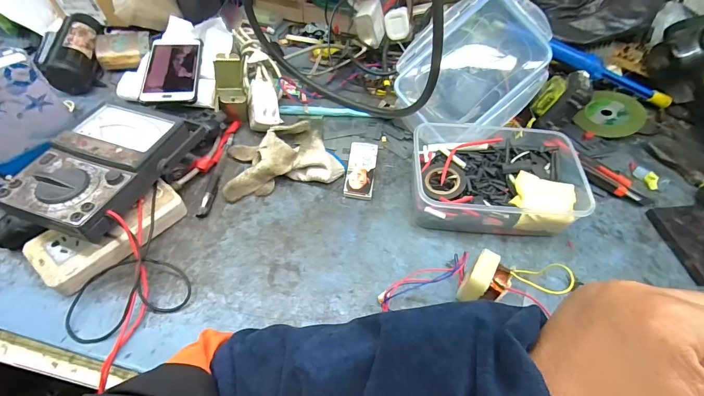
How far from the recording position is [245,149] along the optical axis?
1.639 feet

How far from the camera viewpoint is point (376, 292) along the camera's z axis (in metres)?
0.396

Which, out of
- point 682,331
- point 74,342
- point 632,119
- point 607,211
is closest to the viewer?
point 682,331

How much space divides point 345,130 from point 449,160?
0.170 meters

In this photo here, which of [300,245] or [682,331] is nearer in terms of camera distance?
[682,331]

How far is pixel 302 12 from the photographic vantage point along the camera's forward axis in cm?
68.8

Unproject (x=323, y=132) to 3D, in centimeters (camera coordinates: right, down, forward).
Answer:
(-4.3, -9.8, 53.1)

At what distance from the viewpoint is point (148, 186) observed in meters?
0.406

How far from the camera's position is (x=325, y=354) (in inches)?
9.06

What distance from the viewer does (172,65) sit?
55.0 cm

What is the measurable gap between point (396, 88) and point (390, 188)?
147mm

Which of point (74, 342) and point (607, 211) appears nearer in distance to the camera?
point (74, 342)

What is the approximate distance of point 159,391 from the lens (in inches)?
8.85

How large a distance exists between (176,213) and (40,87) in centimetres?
19.7

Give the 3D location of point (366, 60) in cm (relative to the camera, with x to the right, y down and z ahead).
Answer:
(2.7, -24.7, 63.5)

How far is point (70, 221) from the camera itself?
0.335 m

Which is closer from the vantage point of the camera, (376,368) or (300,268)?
(376,368)

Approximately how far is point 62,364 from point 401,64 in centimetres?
53.9

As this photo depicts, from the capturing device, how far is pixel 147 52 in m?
0.567

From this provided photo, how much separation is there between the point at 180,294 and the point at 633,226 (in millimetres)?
568

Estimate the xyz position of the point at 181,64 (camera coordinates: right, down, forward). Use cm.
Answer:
(-26.7, -20.8, 55.4)

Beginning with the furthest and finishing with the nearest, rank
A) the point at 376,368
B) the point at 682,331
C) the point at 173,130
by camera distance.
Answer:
the point at 173,130 → the point at 376,368 → the point at 682,331
